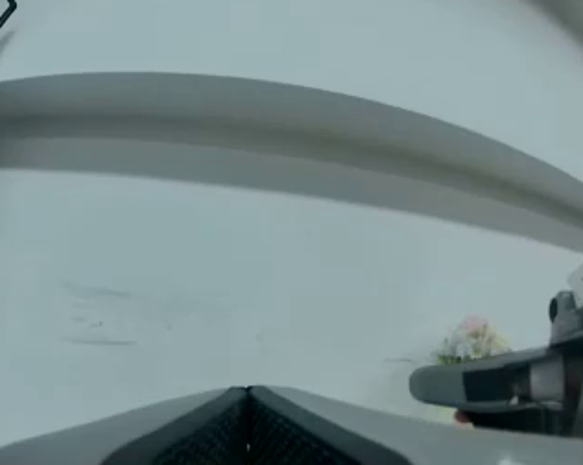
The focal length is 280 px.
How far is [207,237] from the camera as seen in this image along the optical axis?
53.2cm

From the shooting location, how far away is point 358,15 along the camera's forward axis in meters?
0.592

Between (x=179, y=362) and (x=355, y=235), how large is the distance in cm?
44.2

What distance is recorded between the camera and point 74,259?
0.453m

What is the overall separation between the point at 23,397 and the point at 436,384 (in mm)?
699

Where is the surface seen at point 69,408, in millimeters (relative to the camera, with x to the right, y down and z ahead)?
(-418, 349, 371)

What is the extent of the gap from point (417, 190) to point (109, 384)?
31.66 inches

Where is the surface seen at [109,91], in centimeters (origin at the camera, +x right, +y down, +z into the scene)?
(-36.0, -29.9, 45.8)

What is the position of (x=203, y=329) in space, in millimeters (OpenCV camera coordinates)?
(-161, 184, 484)

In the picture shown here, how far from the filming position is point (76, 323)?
1.384 ft

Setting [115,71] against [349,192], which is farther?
[349,192]

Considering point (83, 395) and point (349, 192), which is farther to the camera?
point (349, 192)

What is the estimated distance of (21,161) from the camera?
1.531ft

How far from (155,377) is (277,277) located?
305mm

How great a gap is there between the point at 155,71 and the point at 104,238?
0.347 meters

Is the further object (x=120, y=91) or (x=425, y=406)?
(x=425, y=406)

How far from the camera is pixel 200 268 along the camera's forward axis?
0.513 metres

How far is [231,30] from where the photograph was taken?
49.3 centimetres

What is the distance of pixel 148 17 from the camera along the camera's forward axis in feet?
1.527

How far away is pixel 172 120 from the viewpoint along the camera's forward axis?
573 mm

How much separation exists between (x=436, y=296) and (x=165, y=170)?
668 millimetres
